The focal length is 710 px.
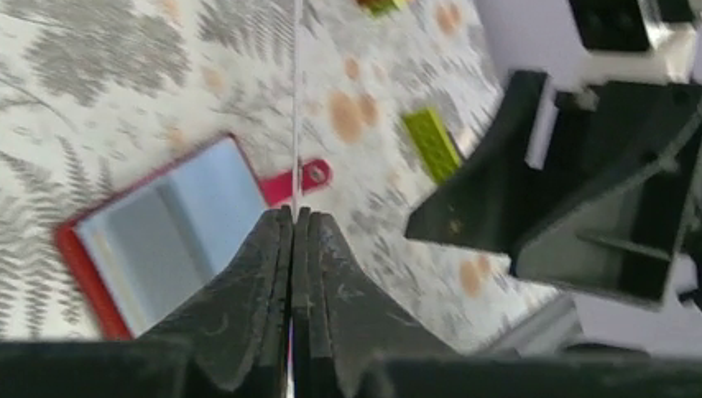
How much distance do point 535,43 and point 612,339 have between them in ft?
1.249

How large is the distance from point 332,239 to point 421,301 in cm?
52.9

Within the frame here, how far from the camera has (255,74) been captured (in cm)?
52.1

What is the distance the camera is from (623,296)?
31.9cm

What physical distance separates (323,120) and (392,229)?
11.7 cm

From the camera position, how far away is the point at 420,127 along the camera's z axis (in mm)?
686

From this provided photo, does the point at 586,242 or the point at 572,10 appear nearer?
the point at 586,242

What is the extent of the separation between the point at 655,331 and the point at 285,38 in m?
0.594

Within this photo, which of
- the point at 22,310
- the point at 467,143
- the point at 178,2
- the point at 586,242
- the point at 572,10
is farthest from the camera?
the point at 467,143

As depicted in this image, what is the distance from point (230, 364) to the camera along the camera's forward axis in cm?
7.2

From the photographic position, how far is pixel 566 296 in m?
0.915

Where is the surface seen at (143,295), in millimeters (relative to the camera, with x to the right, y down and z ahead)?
(-113, 52, 384)

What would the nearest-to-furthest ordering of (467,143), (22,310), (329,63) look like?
(22,310)
(329,63)
(467,143)

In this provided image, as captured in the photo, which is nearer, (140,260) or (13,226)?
(13,226)

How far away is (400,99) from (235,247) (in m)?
0.300

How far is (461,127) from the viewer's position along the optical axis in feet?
2.587

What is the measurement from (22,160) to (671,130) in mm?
311

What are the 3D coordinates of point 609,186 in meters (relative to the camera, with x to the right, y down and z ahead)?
(0.108, -0.006, 0.304)

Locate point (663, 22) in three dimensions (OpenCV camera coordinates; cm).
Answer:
(15.3, -8.7, 34.8)

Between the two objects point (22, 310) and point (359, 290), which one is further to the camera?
point (22, 310)

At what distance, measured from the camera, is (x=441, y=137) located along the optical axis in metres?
0.679

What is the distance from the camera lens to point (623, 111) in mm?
352

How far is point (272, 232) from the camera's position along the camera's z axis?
0.124 m
